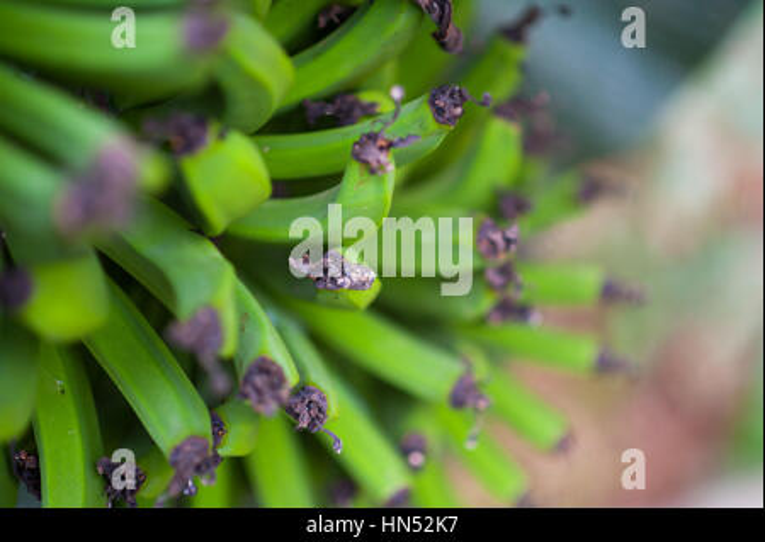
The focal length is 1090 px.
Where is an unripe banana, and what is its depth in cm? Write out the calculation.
Pixel: (67, 434)
Opposite edges: (58, 349), (75, 507)
Size in the image = √((75 - 58)² + (507 - 349)²) = 159 px
True size ≈ 6.9 cm
Depth = focal length × true size / size in the image = 1090 × 6.9 / 159 = 47.3 cm
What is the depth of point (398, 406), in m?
0.60
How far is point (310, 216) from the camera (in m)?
0.47
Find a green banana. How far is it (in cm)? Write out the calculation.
Pixel: (344, 138)
Opposite edges: (264, 158), (451, 126)
Size in the image = √((451 - 264)² + (158 - 126)²) = 190 px
True size ≈ 8.4 cm
Depth = focal length × true size / size in the image = 1090 × 8.4 / 190 = 48.2 cm
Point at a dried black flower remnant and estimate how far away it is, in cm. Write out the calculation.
Pixel: (101, 192)
Opposite edges: (67, 233), (135, 150)
Size in the image = √((135 - 67)² + (233 - 150)²) = 107 px
True size ≈ 3.5 cm
Depth = focal length × true size / size in the image = 1090 × 3.5 / 107 = 35.7 cm
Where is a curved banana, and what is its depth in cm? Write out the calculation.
Pixel: (155, 389)
Opposite edges: (111, 286), (204, 474)
Size in the image = √((204 - 111)² + (474 - 286)²) = 210 px
True size ≈ 8.8 cm
Depth = focal length × true size / size in the image = 1090 × 8.8 / 210 = 45.7 cm
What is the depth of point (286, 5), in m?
0.50
